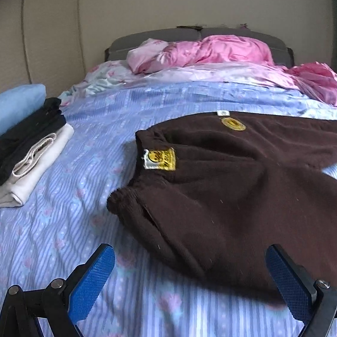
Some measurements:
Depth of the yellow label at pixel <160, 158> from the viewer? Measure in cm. 22.9 cm
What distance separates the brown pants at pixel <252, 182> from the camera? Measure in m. 0.201 m
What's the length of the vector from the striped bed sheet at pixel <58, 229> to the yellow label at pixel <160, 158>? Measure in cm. 17.0 cm
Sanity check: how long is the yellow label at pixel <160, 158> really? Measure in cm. 4.1 cm
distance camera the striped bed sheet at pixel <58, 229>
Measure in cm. 19.7 cm
